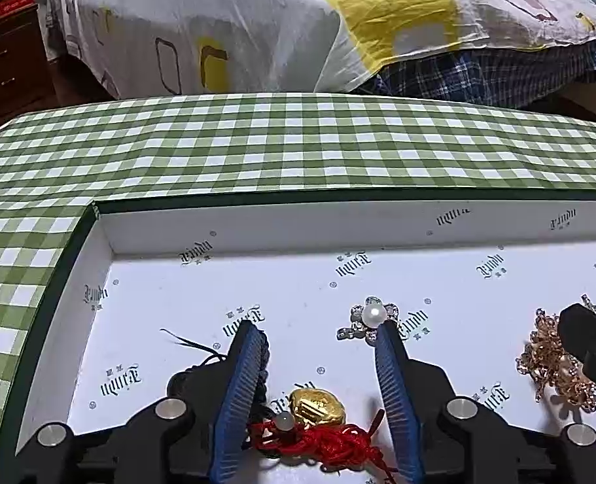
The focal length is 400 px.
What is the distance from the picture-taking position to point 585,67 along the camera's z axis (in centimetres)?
94.7

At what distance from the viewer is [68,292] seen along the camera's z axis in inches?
5.96

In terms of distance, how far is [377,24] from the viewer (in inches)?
14.98

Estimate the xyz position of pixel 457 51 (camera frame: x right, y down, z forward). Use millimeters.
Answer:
(214, -258, 475)

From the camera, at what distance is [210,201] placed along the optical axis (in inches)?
7.10

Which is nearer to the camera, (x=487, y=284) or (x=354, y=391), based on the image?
(x=354, y=391)

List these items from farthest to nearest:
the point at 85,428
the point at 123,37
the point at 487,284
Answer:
the point at 123,37 → the point at 487,284 → the point at 85,428

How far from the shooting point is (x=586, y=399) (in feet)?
0.42

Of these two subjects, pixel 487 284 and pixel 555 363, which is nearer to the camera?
pixel 555 363

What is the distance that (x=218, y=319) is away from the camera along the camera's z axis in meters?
0.17

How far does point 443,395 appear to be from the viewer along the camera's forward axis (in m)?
0.08

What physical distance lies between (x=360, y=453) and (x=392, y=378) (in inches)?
1.85

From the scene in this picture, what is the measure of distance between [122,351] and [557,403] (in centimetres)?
18.6

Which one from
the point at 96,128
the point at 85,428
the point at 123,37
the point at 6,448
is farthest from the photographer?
the point at 123,37

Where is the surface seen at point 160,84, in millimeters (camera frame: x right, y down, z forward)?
(-278, -312, 733)

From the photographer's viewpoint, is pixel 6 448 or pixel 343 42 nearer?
pixel 6 448

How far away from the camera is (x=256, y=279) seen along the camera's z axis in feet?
0.61

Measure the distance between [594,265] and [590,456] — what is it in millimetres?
174

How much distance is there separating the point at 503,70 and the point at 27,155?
2.351ft

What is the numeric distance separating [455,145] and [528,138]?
8.9 centimetres

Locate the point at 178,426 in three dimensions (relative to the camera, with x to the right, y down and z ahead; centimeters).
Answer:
(-2.5, 3.8, 7.4)

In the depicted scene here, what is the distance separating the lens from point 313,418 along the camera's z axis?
133 millimetres

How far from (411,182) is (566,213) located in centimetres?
10.2
